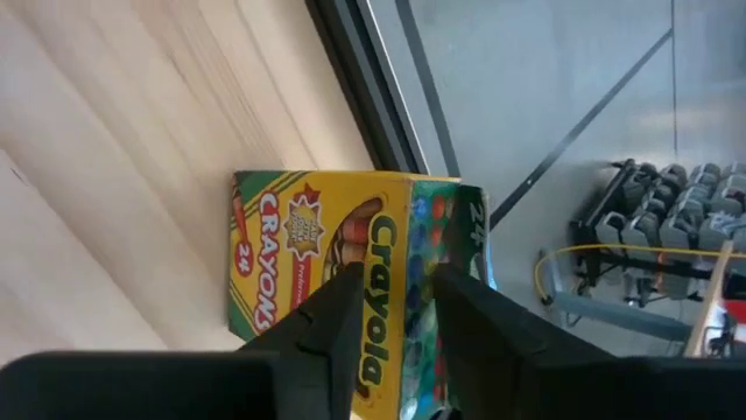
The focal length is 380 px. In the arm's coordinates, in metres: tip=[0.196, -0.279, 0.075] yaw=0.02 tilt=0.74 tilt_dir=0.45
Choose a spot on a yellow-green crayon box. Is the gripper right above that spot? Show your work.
Yellow-green crayon box: pixel (388, 240)
Spot straight below the gripper: (405, 277)
Offset right in the picture ≈ -0.010 m
Offset up in the picture ≈ 0.012 m
Picture right, in the arm's axes = (cos(yaw), sin(yaw)) = (cos(0.02), sin(0.02)) = (1.000, 0.020)
Picture up, in the arm's axes = (-sin(yaw), cos(yaw)) = (-0.020, 1.000)
Move = offset right × picture right + offset up × picture up = -0.010 × (1.000, 0.020) + 0.012 × (-0.020, 1.000) = (-0.010, 0.012) m
Target = tip + move = (0.196, -0.279) + (-0.010, 0.012) = (0.186, -0.267) m
Length of the move = √((-0.010)² + 0.012²) = 0.016 m
Lined up (within 0.02 m)? 0.016 < 0.02, so yes
